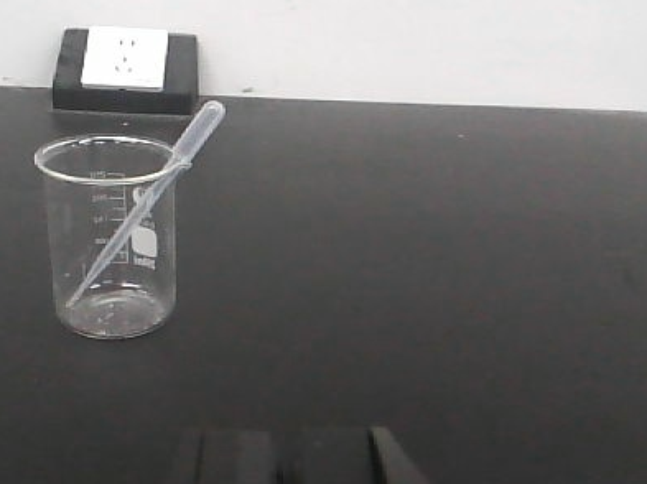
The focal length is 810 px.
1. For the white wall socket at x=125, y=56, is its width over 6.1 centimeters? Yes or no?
yes
